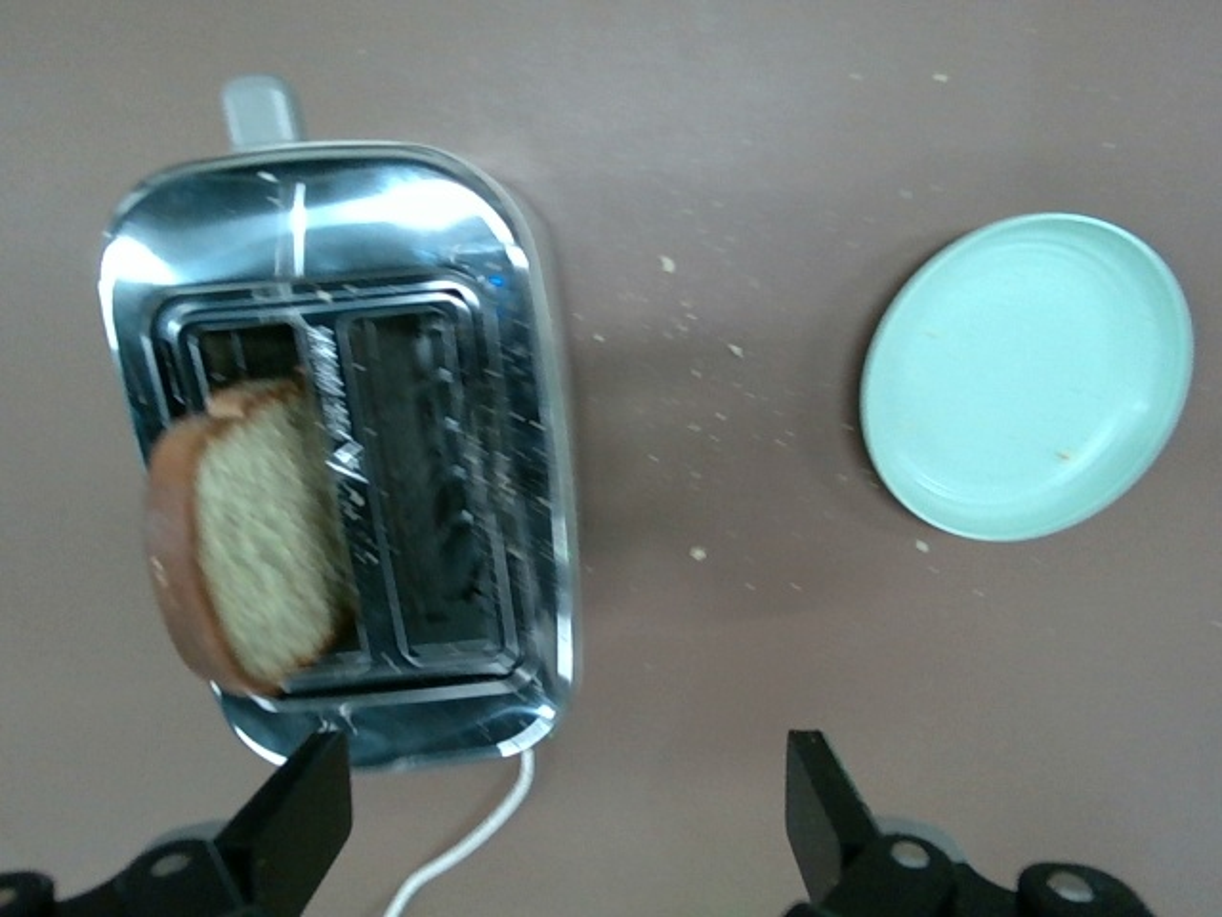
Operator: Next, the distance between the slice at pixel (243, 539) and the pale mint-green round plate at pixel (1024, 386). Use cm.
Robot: About 44.3 cm
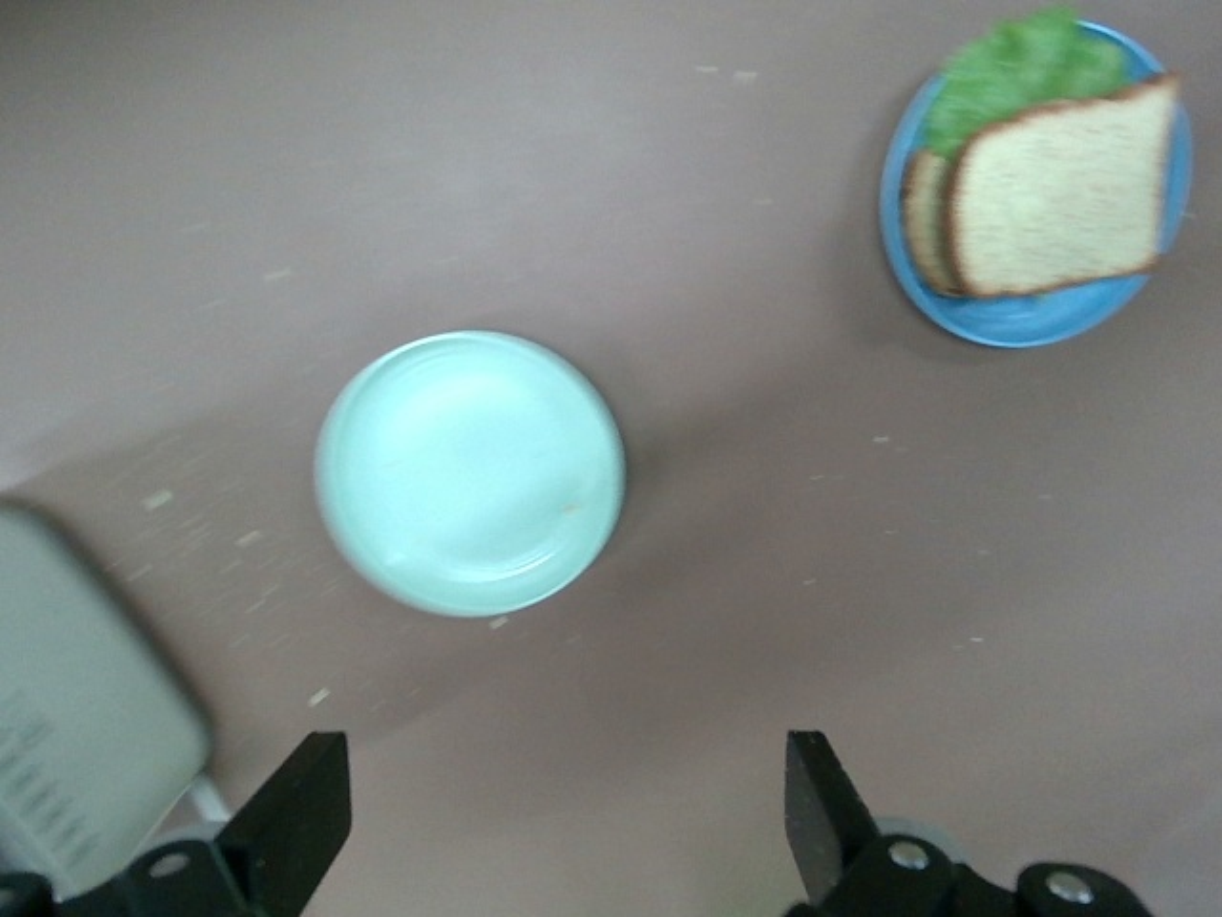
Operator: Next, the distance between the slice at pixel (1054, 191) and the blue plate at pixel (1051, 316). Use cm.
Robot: About 9.0 cm
